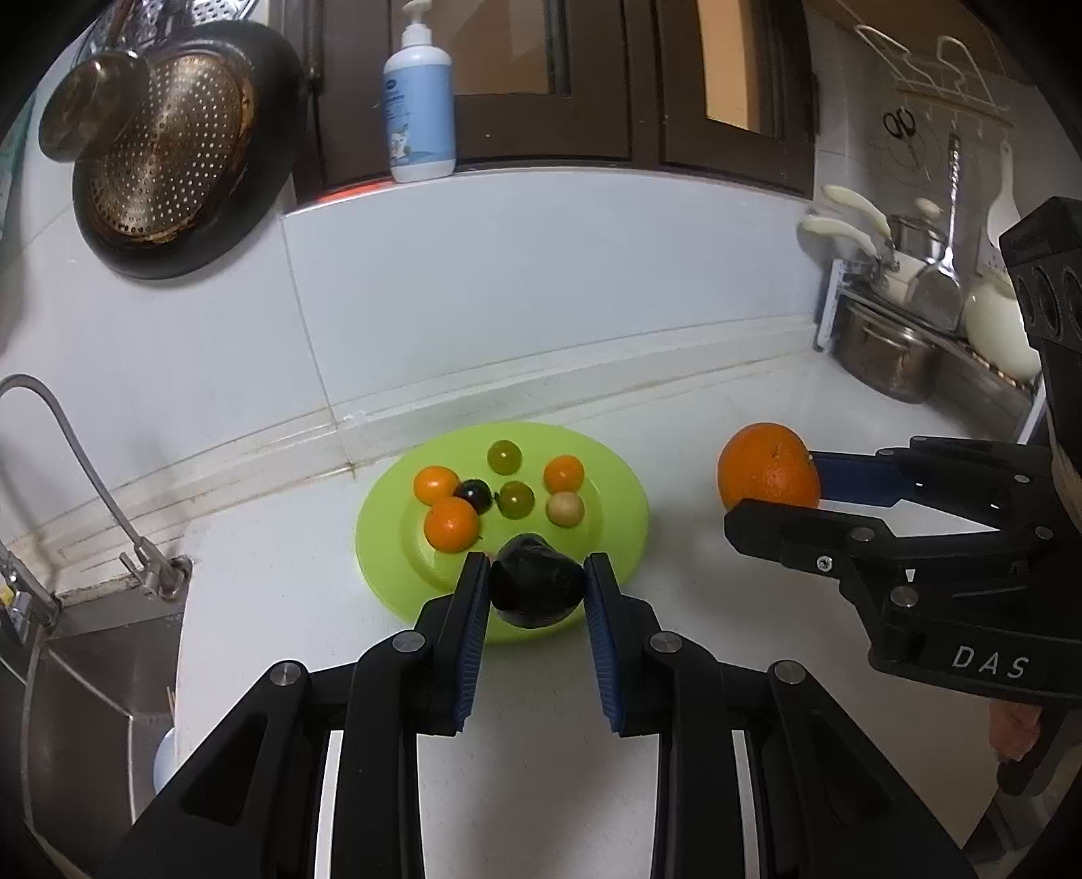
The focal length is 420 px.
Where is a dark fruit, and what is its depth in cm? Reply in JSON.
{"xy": [536, 590], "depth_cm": 10.6}
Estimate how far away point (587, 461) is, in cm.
34.5
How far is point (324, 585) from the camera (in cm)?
27.1
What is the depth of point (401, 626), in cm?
24.6
